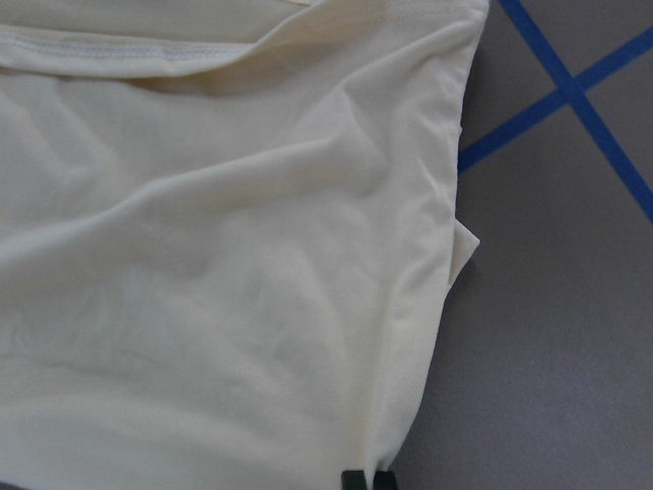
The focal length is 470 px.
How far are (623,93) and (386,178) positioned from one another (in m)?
0.145

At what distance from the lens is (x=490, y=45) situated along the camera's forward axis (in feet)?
0.841

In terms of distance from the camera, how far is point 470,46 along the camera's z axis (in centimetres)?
22.8

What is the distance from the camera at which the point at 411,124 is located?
8.81 inches

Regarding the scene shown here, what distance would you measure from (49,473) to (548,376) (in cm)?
25.1

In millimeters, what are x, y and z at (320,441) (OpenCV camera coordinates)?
(-3, 88, 210)

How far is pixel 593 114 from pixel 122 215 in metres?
0.249

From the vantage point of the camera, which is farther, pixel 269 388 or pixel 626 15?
pixel 626 15

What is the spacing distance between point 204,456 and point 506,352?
0.518 feet

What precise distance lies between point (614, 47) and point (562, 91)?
1.51 inches

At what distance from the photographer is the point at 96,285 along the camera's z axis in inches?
9.15

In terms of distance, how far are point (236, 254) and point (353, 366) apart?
7.6 cm

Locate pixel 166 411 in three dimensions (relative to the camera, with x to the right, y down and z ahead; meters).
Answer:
(-0.075, 0.079, 0.220)

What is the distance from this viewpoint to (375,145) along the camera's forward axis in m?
0.225

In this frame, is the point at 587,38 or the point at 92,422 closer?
the point at 92,422

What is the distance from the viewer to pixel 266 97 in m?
0.240

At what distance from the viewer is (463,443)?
244 millimetres

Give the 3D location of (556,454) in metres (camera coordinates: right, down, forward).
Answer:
(0.119, 0.110, 0.244)

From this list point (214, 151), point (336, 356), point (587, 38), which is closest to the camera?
point (336, 356)

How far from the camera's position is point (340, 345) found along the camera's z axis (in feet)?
0.704

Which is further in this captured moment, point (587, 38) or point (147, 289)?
point (587, 38)

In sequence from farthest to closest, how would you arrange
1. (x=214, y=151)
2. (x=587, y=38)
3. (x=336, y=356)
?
1. (x=587, y=38)
2. (x=214, y=151)
3. (x=336, y=356)

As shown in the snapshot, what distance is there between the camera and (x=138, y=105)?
0.796 ft
